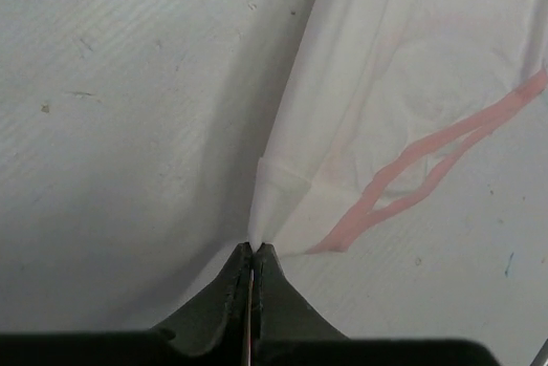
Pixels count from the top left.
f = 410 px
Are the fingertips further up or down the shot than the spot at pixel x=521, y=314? Up.
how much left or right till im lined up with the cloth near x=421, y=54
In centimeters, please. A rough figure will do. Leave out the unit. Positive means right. 8
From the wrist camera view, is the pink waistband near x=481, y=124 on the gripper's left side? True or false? False.
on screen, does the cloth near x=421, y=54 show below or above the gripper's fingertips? Above.
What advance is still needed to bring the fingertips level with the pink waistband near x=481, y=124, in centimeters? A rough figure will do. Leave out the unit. 10
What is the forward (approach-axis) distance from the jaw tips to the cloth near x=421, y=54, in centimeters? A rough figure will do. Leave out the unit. 10
